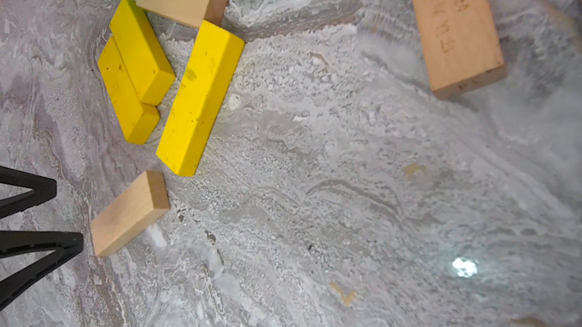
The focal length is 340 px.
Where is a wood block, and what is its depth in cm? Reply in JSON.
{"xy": [461, 46], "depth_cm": 12.5}
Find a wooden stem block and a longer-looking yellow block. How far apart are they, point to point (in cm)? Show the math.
Wooden stem block: at (141, 203), depth ≈ 24.9 cm
Longer-looking yellow block: at (216, 52), depth ≈ 20.9 cm
Difference across the image ≈ 10.7 cm
Depth difference = 24.9 − 20.9 = 4.0 cm
Total distance = √(difference across the image² + depth difference²) = √(10.7² + 4.0²) = 11.4 cm
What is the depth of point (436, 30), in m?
0.131
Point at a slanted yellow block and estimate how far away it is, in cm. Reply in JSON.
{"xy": [147, 65], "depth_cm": 25.5}
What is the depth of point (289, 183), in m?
0.188
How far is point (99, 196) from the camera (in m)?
0.317
